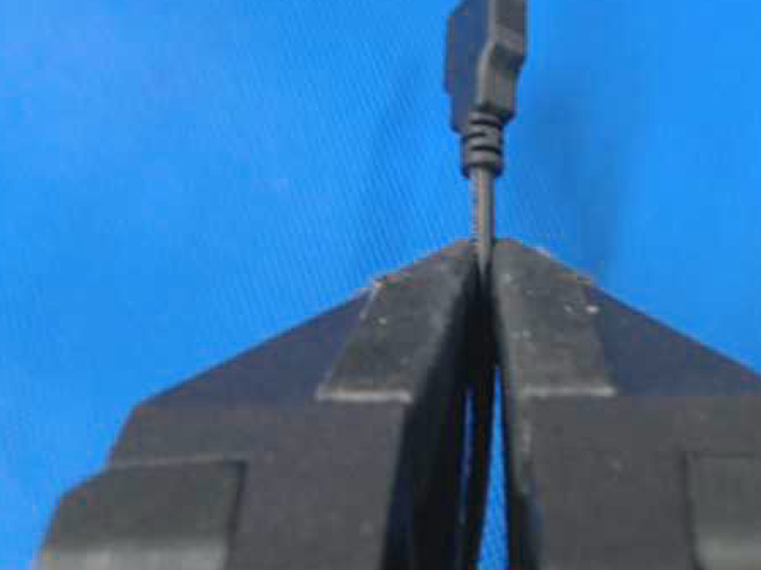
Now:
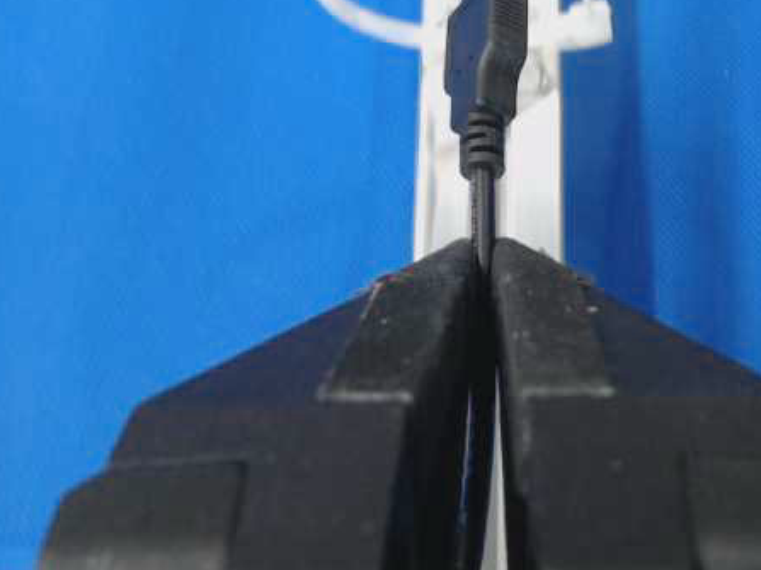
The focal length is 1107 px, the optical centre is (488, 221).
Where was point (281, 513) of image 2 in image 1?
on the gripper
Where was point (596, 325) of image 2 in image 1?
on the gripper
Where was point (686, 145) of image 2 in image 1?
out of view
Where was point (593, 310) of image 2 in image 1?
on the gripper
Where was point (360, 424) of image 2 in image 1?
on the gripper
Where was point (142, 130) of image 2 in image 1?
hidden
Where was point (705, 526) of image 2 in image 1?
on the gripper
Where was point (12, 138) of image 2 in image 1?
hidden
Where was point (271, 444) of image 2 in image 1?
on the gripper
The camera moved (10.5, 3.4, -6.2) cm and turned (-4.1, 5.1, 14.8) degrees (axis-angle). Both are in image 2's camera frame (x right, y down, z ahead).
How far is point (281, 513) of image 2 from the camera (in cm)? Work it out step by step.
Match in image 1: it moves with the camera, so can't triangulate
Depth ~ 7.9 cm
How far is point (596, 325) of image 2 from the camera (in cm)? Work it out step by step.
Match in image 1: it moves with the camera, so can't triangulate
Depth ~ 11.3 cm
